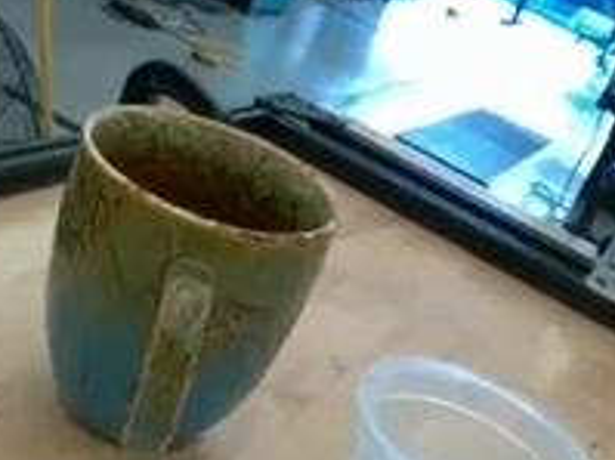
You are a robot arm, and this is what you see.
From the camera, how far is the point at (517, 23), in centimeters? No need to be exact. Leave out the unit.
454
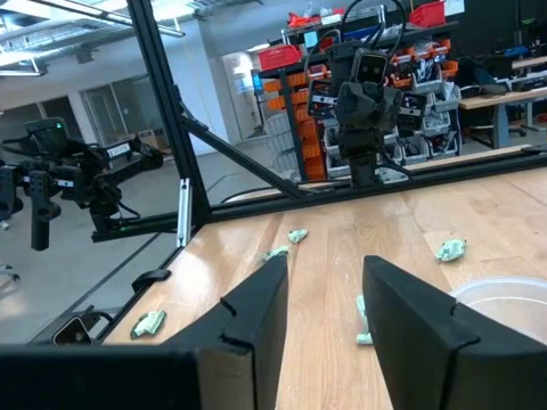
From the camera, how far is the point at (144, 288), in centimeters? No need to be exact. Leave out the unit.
58
